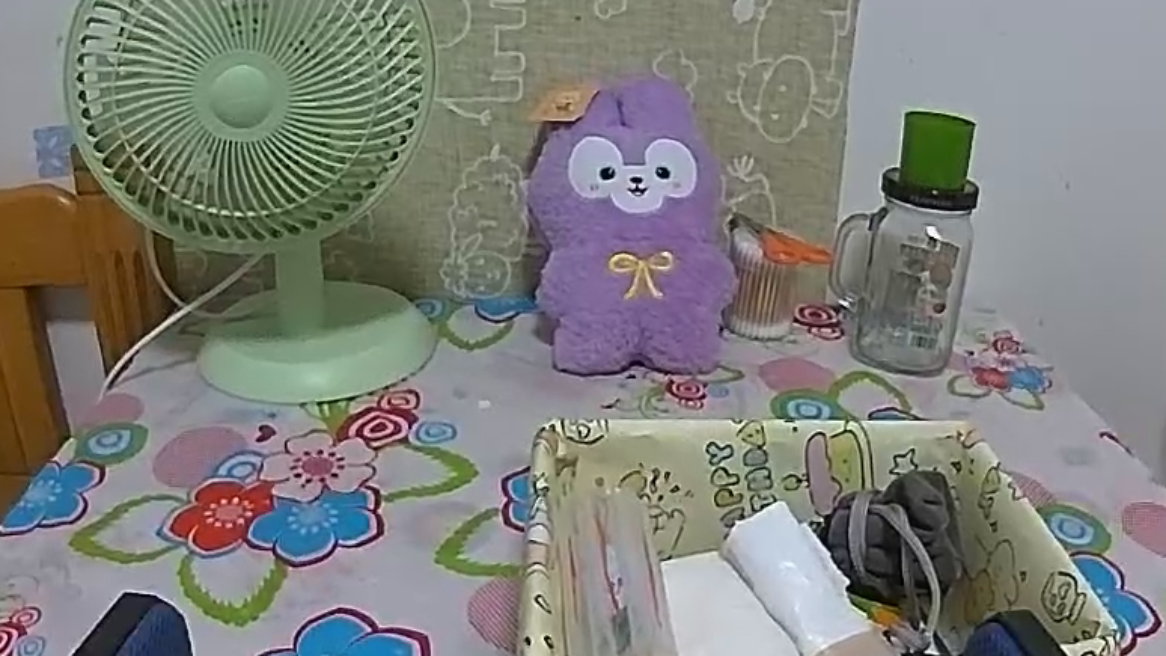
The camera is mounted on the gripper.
Consider two statements: the white roll is to the right of the green desk fan, and the white roll is to the left of the green desk fan. Which statement fails, the first claim or the second claim? the second claim
Does nudging the green desk fan on its left side, as the camera sees it, move it closer or farther, relative to the green lid? closer
After the wrist spins the camera 360 degrees about its viewing axis, where does the green lid appear, left or right? right
When the white roll is dragged toward the photo's centre, which side of it leads, left or right? left
If the camera focused exactly on the green lid, would the white roll be blurred because it lies behind the focus or in front of the focus? in front of the focus
If you read the image row by row starting at the top edge, which of the purple plush toy or the white roll comes up first? the purple plush toy
